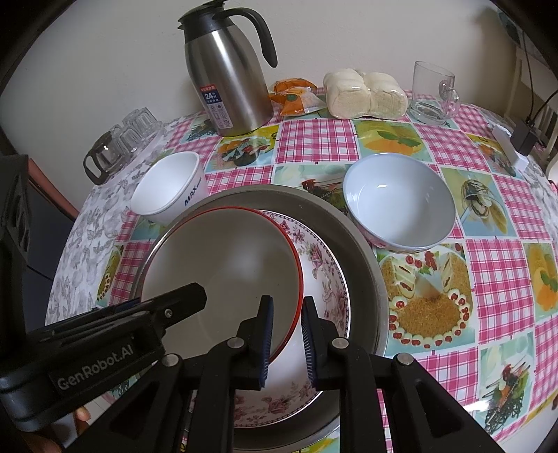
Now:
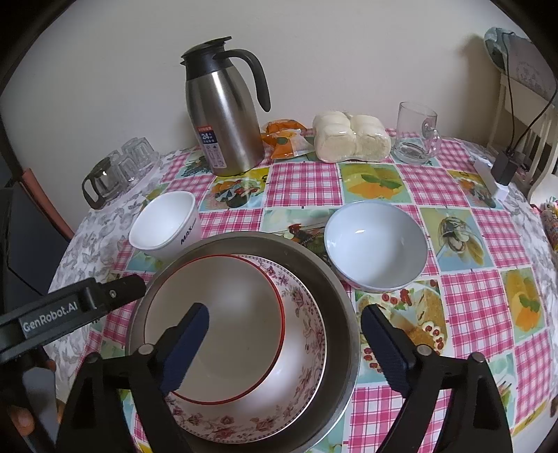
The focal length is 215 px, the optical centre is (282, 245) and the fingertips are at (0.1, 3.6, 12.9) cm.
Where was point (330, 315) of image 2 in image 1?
[353, 276]
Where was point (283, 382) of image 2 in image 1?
[298, 355]
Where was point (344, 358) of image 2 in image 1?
[369, 328]
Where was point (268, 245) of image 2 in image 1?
[280, 199]
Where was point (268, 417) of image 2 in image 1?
[282, 397]
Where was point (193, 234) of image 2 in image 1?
[198, 194]
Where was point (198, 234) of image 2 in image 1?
[204, 194]
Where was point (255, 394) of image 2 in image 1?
[268, 369]
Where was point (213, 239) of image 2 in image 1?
[219, 195]
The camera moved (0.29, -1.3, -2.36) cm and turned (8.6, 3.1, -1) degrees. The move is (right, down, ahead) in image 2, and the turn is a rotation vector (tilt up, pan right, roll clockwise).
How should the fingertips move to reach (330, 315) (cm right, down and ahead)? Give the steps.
Same point in image 1: (353, 276)
Lens distortion: small
Corrected for the turn = (353, 276) rotated by (-8.6, -3.1, 1) degrees = (342, 310)
Parallax in x = 342 − 330 = 12 px
Pixels from centre = 342 − 282 = 60 px
Depth = (focal length × move right − pixels from centre × move ahead) ÷ parallax = (215 × 0.29 − 60 × (-2.36)) ÷ 12 = (62.35 − (-141.6)) ÷ 12 = 203.95 ÷ 12 = 17.0 cm
Right of the camera ≈ 4.0 cm
Down from the camera ≈ 5.8 cm
From the fingertips = (right, down, depth) − fingertips = (4.0, 5.8, 17.0) − (0.1, 3.6, 12.9) = (3.9, 2.2, 4.1) cm
Is that point where the fingertips would close? no
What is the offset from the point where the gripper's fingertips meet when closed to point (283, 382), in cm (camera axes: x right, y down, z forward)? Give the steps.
Same point in image 1: (298, 355)
Lens distortion: too large to triangulate
Estimated depth ≈ 15.5 cm
Right of the camera ≈ 0.0 cm
Down from the camera ≈ 11.5 cm
From the fingertips = (right, down, depth) − fingertips = (0.0, 11.5, 15.5) − (0.1, 3.6, 12.9) = (-0.1, 7.9, 2.6) cm
Is that point where the fingertips would close? no
